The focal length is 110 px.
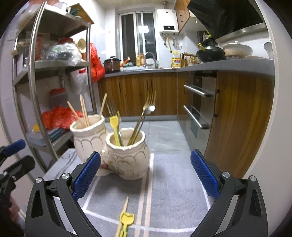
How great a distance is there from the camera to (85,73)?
2.992 feet

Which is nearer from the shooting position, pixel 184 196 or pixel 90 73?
pixel 184 196

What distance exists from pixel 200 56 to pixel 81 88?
125.8 cm

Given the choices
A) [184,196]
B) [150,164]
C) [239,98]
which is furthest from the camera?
[239,98]

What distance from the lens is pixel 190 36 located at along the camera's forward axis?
1433 millimetres

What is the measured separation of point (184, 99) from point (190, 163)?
106.7 centimetres

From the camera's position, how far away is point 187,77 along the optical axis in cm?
102.9

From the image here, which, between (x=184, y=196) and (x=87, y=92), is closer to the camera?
(x=184, y=196)

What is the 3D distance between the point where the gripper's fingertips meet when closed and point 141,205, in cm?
13.3

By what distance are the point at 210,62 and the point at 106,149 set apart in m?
0.607

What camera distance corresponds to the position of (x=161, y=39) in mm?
1718

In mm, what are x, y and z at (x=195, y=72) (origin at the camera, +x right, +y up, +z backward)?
(400, 396, -797)

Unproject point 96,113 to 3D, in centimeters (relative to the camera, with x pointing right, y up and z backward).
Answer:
(-43.8, 6.3, -91.9)

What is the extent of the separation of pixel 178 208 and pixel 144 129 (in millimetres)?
1414

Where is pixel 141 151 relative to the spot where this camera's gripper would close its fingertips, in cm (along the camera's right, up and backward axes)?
(-1.0, -2.3, -8.4)

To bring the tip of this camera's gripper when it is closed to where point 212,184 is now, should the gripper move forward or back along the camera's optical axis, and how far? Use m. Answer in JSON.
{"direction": "back", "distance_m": 0.067}

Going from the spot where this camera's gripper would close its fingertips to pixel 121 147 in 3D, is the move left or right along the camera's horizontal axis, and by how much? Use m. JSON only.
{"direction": "left", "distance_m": 0.045}

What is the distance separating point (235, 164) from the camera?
32.4 cm

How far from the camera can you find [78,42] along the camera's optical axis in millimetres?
894

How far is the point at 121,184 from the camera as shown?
0.220 m

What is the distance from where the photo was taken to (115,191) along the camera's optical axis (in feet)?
0.659

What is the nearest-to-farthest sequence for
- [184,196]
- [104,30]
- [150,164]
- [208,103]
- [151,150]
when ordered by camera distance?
[184,196], [150,164], [208,103], [151,150], [104,30]

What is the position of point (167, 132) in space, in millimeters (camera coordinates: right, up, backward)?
(278, -149, -1446)

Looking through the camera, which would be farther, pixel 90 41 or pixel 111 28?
pixel 111 28

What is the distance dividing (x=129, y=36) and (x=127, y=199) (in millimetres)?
2537

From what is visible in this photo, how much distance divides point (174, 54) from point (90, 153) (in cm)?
201.8

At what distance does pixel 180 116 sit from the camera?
1.504m
